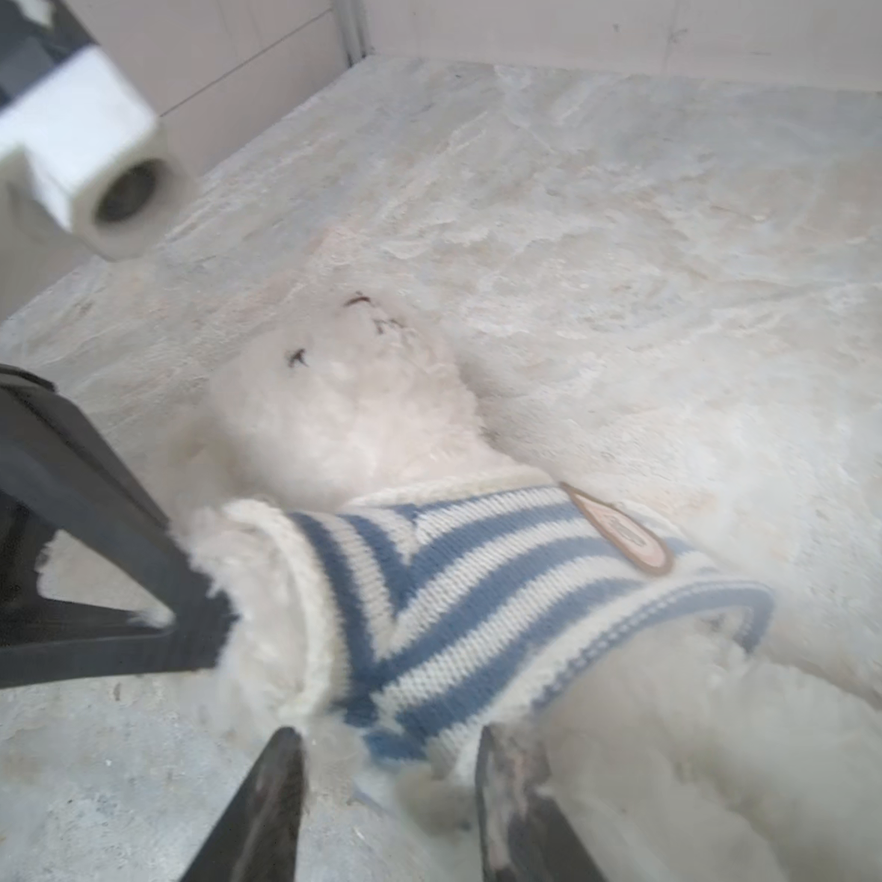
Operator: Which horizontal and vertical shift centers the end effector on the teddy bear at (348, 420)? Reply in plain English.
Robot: The in-plane displacement between the gripper axis and the teddy bear at (348, 420) amounts to 1 cm to the left and 2 cm up.
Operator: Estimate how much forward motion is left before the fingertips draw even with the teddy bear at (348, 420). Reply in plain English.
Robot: Looking down the gripper's axis, the fingertips are behind the teddy bear at (348, 420) by 11 cm.
